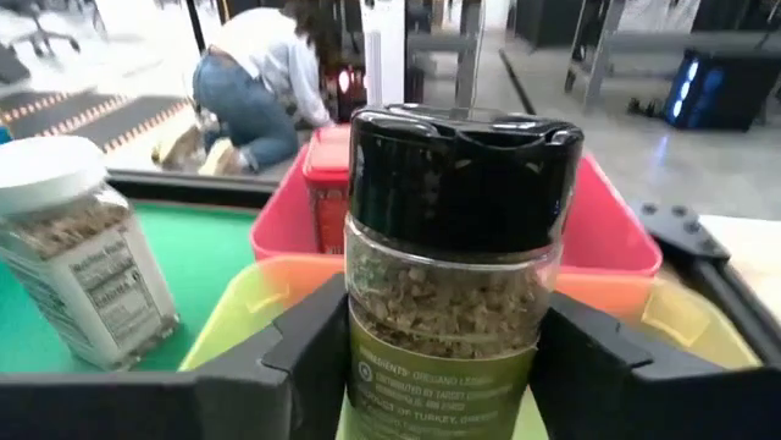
Which way in the image should the gripper move, vertically, to close in on the red lid? Reply with up or down.
Options: down | up
up

Hey, if someone wanted to slide the red lid so it lines up with the gripper, would they push it right or left in the photo?
Options: right | left
right

In this gripper-camera shot, is the dark-lidded oregano jar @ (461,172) positioned within 70 mm of the fingertips, measured point to point?
Options: Yes | No
Yes

If the robot picked up the red lid and set it down at the dark-lidded oregano jar, would the object move farther from the camera or closer to the camera?
Options: farther | closer
closer

